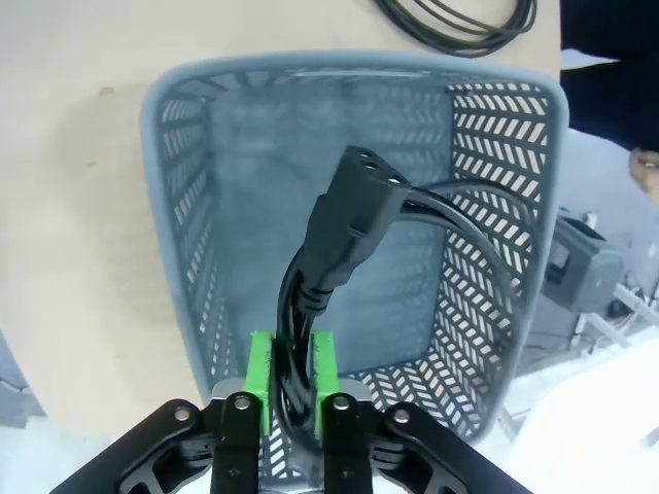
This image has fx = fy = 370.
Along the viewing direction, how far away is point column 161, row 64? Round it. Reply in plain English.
Estimated at 23 cm.
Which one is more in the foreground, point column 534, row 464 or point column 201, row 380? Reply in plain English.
The nearer one is point column 201, row 380.
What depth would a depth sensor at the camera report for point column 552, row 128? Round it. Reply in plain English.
Estimated at 18 cm.
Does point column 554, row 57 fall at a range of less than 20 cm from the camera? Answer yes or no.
No
